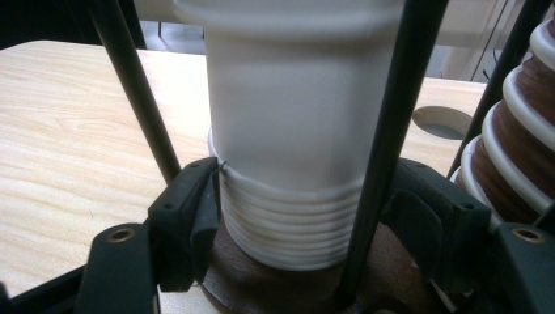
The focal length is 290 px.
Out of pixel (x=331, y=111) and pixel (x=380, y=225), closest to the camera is pixel (x=331, y=111).
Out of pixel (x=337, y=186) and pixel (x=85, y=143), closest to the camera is pixel (x=337, y=186).
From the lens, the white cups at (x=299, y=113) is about 65 mm away.
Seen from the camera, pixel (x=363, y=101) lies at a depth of 66 mm.
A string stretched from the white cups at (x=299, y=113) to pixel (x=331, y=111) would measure 7 mm.
